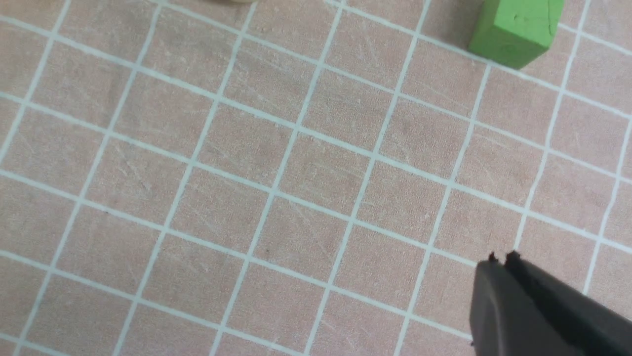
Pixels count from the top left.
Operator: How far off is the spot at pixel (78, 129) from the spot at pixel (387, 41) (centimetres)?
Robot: Approximately 18.4 centimetres.
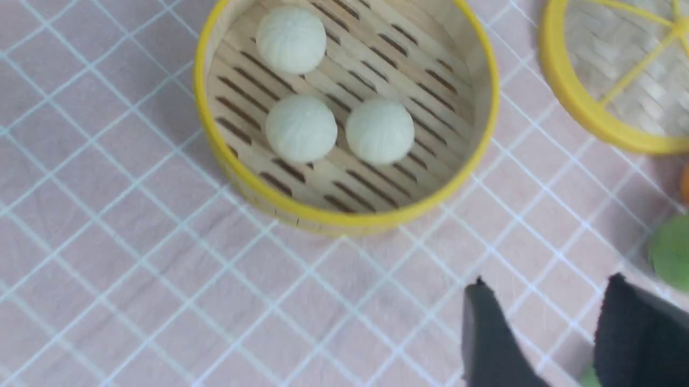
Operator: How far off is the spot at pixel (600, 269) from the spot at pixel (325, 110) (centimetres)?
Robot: Approximately 27.4 centimetres.
